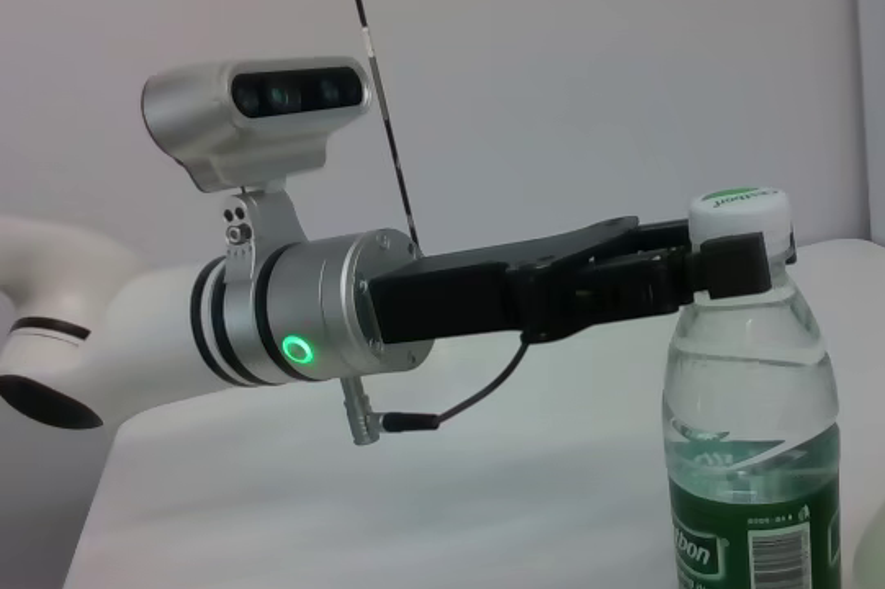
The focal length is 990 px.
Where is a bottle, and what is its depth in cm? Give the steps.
Pixel: (750, 408)
Endpoints: (664, 444), (837, 436)
Size in pixels = sqrt((837 - 664)**2 + (444 - 436)**2) = 173 px
True size ~ 5.7 cm
Distance from the camera = focal length * true size / size in pixels = 990 * 5.7 / 173 = 32.6 cm
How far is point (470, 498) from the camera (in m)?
0.54
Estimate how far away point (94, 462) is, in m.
0.74
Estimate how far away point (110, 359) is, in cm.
39.6
